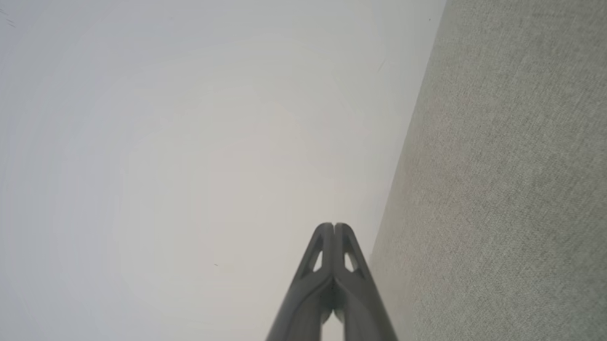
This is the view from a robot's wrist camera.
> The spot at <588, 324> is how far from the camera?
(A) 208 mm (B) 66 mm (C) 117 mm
(C) 117 mm
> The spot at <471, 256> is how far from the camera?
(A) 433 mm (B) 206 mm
(B) 206 mm
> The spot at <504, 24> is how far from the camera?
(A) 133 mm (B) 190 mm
(B) 190 mm
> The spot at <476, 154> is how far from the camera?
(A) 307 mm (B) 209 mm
(B) 209 mm
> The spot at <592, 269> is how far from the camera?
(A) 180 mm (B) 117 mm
(B) 117 mm
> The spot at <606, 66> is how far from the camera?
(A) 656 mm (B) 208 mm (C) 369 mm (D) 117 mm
(D) 117 mm
